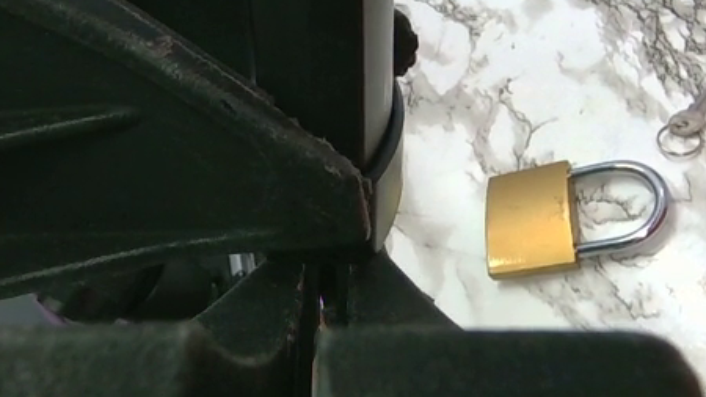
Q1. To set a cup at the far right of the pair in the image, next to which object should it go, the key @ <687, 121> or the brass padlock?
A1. The key.

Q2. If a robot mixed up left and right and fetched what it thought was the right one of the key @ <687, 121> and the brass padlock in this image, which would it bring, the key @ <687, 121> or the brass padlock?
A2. The brass padlock.

